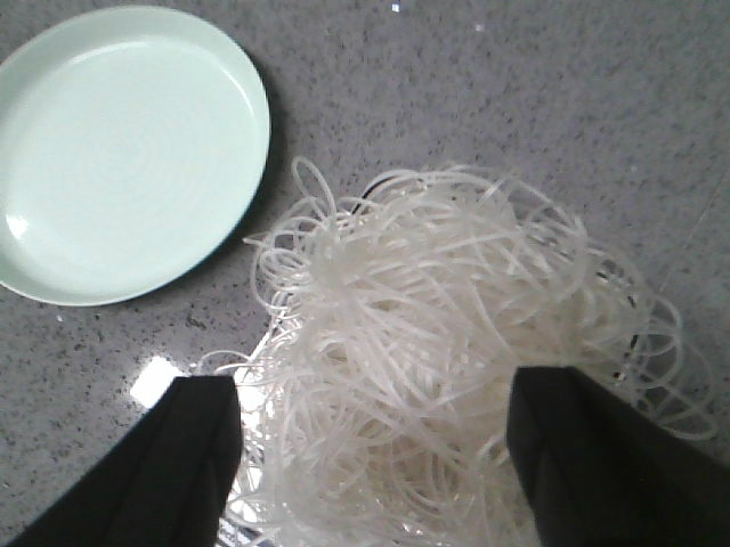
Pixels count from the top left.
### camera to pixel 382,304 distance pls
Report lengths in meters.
The camera is 0.191 m from pixel 382,304.

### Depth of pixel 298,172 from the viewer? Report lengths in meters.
0.313 m.

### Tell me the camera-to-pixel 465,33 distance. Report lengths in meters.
0.329 m.

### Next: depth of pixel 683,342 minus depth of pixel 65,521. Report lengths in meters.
0.201 m more distance.

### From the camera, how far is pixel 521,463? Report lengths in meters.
Maybe 0.099 m.

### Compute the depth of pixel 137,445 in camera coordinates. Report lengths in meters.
Looks like 0.085 m.

